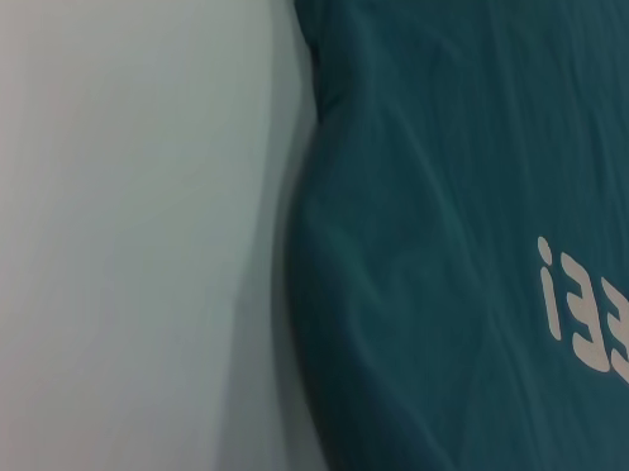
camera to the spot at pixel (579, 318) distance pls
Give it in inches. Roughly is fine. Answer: 14 in.
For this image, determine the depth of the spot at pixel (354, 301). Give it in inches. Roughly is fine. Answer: 9 in.
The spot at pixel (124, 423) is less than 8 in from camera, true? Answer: Yep.
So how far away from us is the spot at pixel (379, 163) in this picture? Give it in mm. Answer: 258 mm.
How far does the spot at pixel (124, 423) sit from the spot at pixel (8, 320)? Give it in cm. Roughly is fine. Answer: 3 cm.
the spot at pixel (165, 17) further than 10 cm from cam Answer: Yep.
